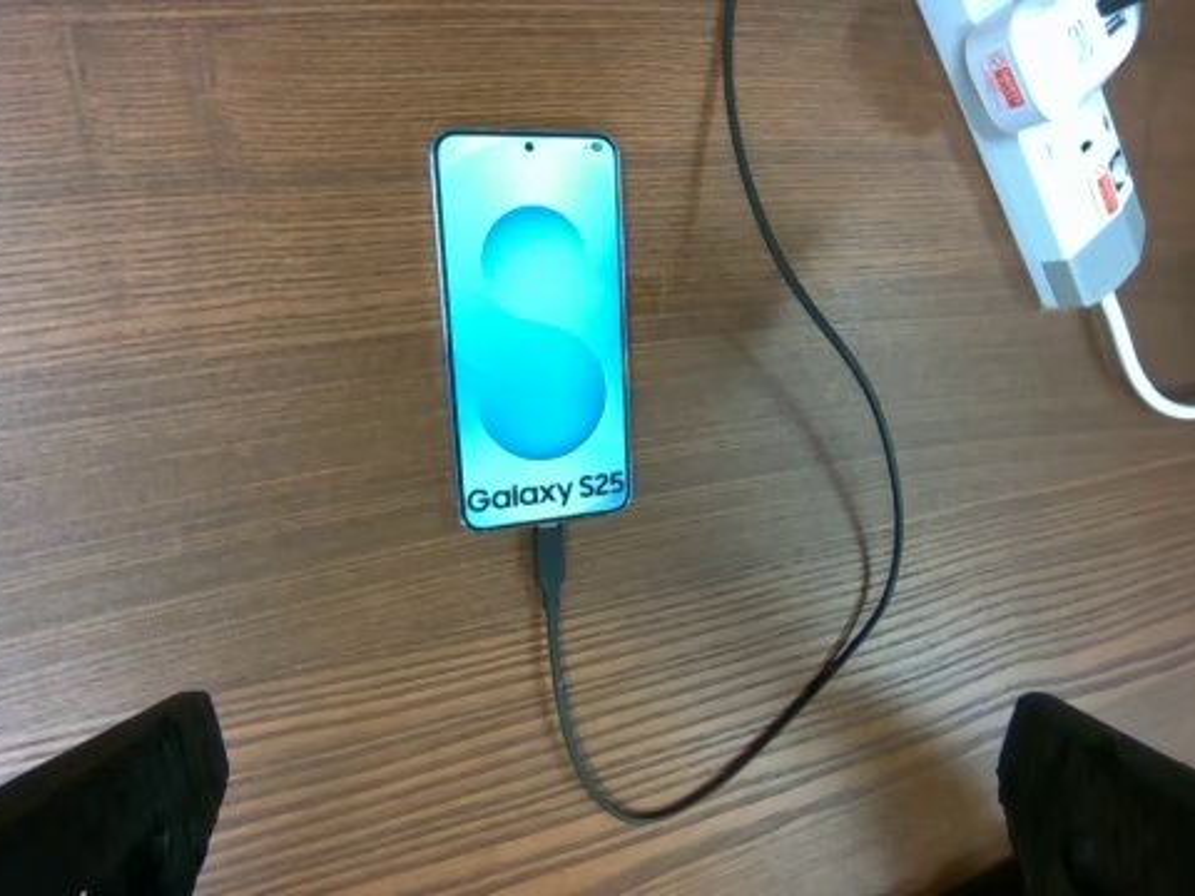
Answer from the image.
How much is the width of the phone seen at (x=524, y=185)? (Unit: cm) 7.0 cm.
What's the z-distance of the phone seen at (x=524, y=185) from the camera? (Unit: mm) 293 mm.
